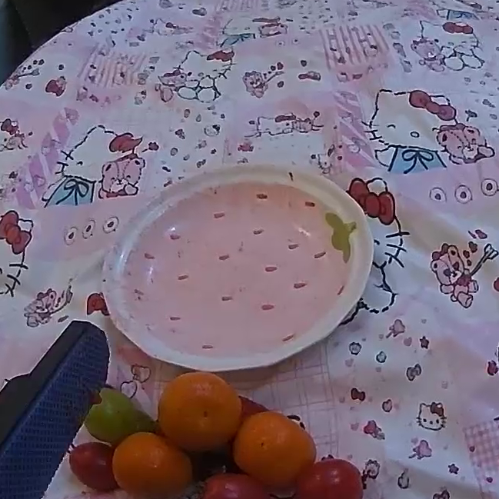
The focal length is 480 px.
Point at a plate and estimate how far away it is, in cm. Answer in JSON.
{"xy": [355, 284], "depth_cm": 31.1}
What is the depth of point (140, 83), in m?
0.566
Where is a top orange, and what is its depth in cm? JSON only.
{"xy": [200, 409], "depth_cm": 22.0}
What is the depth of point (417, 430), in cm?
23.6
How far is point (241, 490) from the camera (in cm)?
19.7
